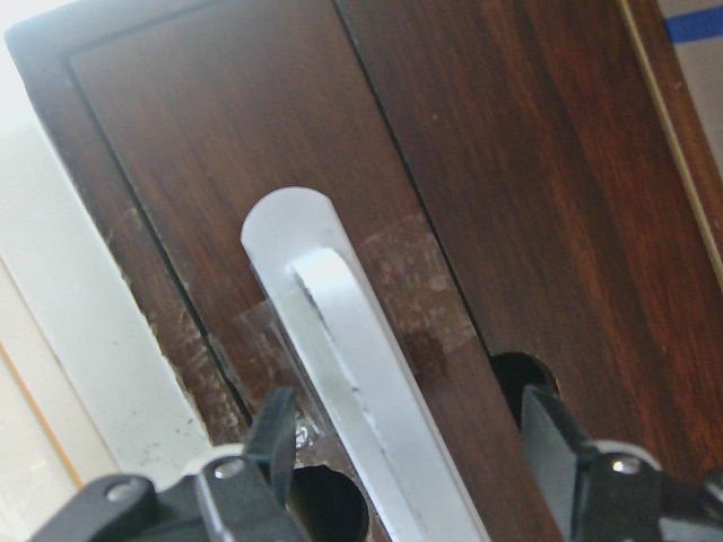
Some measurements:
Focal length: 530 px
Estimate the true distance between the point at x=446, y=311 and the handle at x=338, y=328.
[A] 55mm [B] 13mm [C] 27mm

[A] 55mm

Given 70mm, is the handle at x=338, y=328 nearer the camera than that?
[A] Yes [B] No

[B] No

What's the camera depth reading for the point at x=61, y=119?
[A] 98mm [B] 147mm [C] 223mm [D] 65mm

[B] 147mm

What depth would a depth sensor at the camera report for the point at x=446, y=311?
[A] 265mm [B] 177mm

[B] 177mm

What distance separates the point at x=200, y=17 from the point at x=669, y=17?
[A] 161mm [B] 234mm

[A] 161mm

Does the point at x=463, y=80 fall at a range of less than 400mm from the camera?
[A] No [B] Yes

[B] Yes

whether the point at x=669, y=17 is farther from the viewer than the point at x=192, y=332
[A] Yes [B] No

[A] Yes

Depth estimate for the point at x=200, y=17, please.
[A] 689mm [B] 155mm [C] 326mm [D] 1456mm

[B] 155mm

